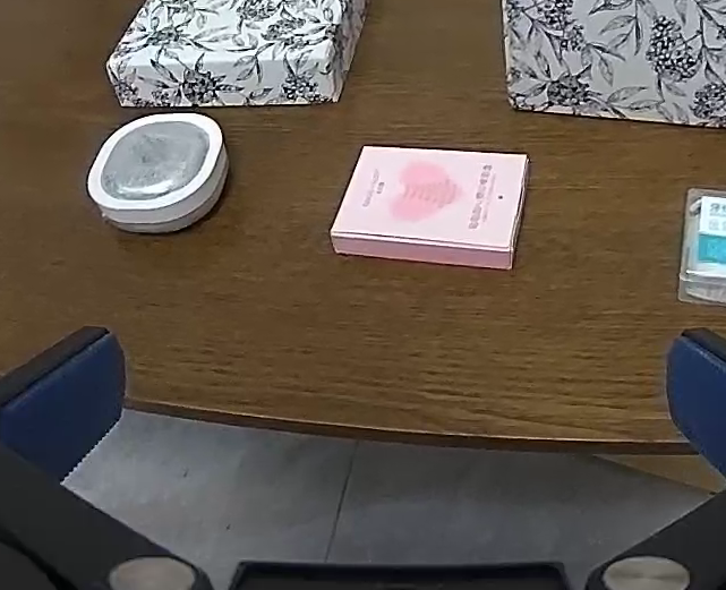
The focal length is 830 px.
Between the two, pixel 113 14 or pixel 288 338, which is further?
pixel 113 14

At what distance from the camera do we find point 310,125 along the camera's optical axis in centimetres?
51.5

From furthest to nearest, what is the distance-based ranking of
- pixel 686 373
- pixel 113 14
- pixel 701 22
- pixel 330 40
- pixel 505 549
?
1. pixel 505 549
2. pixel 113 14
3. pixel 330 40
4. pixel 701 22
5. pixel 686 373

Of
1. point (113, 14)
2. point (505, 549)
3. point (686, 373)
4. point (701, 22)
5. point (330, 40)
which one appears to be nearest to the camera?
point (686, 373)

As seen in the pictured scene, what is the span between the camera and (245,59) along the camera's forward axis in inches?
20.10

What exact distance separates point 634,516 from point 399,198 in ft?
2.602

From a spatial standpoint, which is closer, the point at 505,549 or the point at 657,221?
the point at 657,221

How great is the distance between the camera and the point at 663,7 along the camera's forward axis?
0.400 metres

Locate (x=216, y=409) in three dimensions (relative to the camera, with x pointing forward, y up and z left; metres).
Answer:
(0.401, -0.056, 0.070)

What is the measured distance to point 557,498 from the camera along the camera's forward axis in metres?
1.102

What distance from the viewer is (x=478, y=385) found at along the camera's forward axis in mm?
385

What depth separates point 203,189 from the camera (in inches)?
18.14

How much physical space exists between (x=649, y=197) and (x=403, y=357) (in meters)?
0.159

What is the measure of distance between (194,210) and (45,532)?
1.343 feet

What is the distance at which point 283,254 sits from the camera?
17.85 inches

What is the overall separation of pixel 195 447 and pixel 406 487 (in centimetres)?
32.7

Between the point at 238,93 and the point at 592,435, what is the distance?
315 mm

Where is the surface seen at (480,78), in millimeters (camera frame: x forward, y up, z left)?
(515, 135, -75)

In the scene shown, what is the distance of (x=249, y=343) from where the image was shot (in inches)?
16.57

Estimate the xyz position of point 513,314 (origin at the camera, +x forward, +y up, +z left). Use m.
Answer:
(0.405, -0.010, -0.072)

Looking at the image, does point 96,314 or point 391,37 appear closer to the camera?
point 96,314

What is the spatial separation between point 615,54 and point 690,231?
0.112 meters

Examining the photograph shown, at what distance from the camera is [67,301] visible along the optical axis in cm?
45.8
